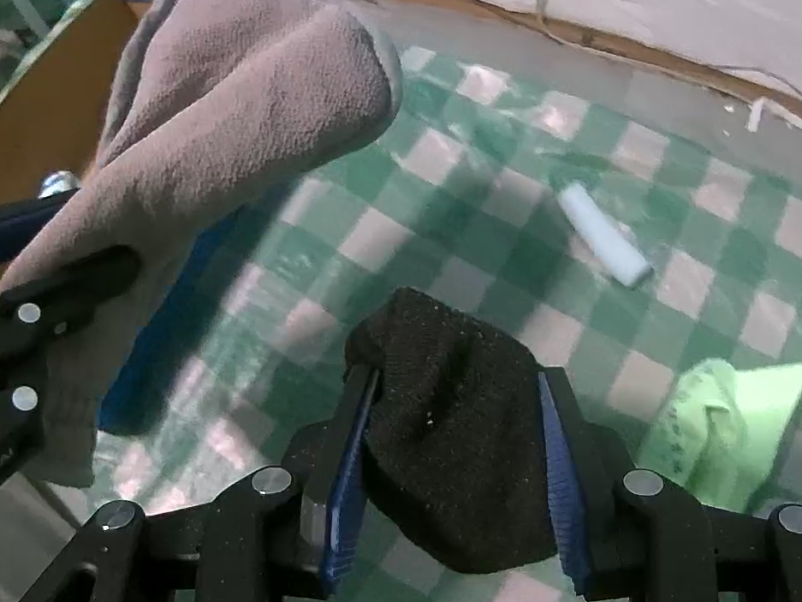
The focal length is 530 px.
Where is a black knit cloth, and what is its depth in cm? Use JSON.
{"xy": [454, 432], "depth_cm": 10.1}
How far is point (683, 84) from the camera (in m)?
0.835
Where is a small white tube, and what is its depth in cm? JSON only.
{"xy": [604, 240], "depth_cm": 30.3}
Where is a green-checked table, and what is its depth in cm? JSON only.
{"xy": [736, 244], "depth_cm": 29.9}
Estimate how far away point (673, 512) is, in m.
0.067
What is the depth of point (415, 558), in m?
0.241
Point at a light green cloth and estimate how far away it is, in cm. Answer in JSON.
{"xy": [727, 425], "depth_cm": 21.8}
